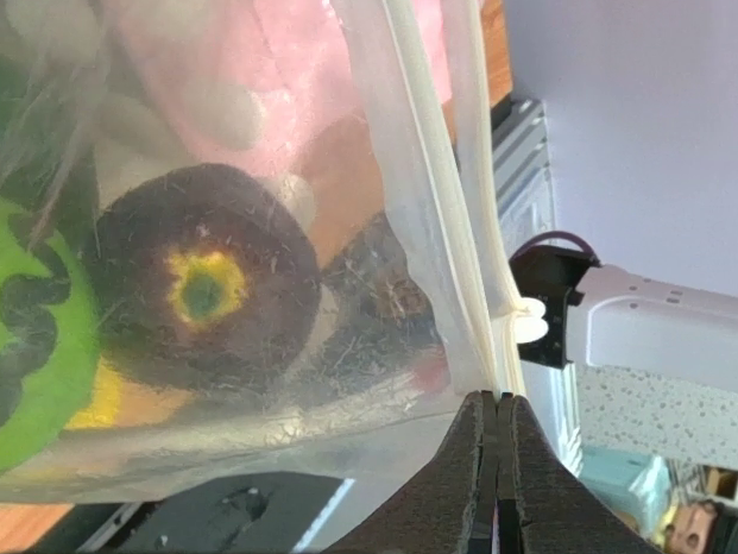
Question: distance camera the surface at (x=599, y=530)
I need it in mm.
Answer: 79

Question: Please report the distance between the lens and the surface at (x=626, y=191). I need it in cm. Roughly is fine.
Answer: 82

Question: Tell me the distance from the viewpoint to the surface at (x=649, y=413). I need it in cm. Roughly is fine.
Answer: 278

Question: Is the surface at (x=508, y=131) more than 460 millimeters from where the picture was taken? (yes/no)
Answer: Yes

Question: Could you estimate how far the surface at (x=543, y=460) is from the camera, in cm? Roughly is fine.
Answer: 10

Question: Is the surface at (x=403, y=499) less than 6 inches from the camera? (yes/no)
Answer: Yes

